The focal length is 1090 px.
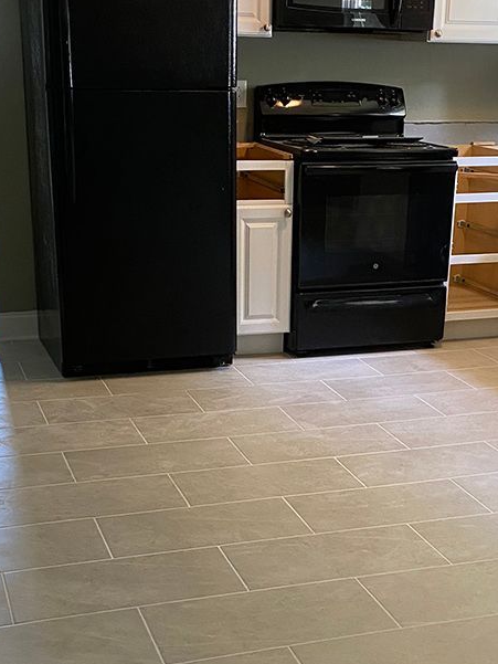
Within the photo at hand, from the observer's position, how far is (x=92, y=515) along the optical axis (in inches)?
129

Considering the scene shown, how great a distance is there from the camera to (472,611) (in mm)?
2705

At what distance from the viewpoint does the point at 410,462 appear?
12.3 feet

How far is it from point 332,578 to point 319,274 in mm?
2286

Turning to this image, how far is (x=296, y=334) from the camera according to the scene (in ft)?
16.4

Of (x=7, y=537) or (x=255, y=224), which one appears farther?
(x=255, y=224)

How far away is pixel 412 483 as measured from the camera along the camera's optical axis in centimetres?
355

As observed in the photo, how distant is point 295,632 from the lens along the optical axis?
2.60 meters

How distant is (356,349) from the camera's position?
16.9 ft

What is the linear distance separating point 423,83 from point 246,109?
3.10ft

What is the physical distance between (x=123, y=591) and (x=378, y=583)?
67 centimetres

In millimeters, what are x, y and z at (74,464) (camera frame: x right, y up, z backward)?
(-587, -449, -3689)

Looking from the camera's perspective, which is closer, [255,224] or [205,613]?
[205,613]

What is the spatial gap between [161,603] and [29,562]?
44 cm

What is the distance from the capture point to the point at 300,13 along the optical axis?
16.4 feet

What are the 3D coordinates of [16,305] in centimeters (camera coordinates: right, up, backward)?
(-111, 12, -534)

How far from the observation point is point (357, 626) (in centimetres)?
262

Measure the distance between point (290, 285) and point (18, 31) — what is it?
1.65 meters

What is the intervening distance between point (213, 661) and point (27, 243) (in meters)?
3.21

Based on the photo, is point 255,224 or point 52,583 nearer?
point 52,583

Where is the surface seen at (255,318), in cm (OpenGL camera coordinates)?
(3, 5, -497)
